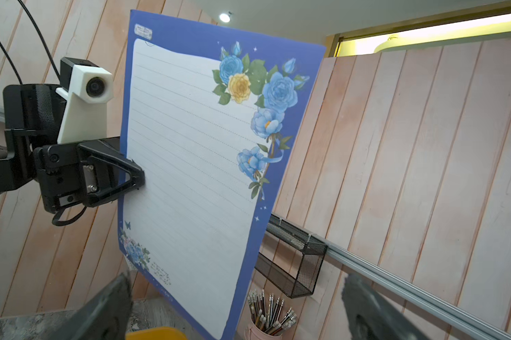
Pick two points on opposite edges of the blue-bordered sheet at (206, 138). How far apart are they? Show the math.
Actual size ~ 23.6 cm
Opposite edges: (174, 306), (228, 28)
Apparent size = sqrt((228 - 174)**2 + (306 - 28)**2) = 283 px
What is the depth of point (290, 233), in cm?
60.2
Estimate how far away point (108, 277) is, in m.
0.714
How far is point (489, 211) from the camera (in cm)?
46.5
